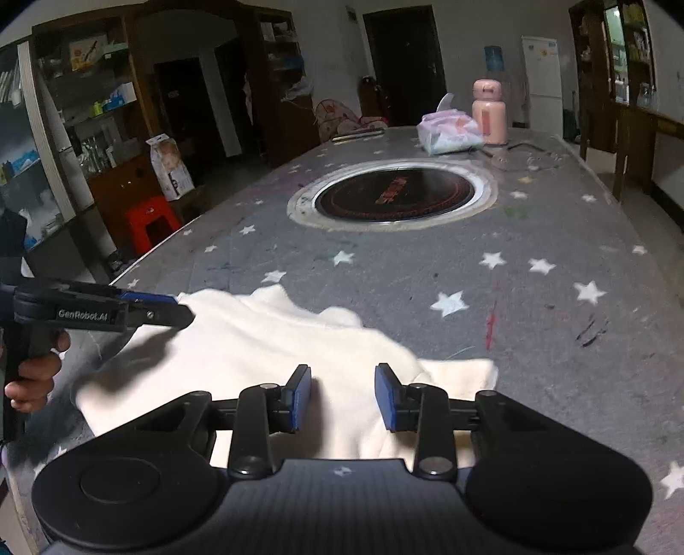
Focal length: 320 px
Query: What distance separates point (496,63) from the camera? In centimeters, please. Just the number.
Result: 304.5
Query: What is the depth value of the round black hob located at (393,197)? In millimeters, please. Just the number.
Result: 420
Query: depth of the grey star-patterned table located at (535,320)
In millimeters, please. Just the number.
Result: 192
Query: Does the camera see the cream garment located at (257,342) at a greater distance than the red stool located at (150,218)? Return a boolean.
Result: false
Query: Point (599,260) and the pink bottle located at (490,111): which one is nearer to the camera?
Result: point (599,260)
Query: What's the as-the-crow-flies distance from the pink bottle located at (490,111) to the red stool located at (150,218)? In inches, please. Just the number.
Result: 74.0
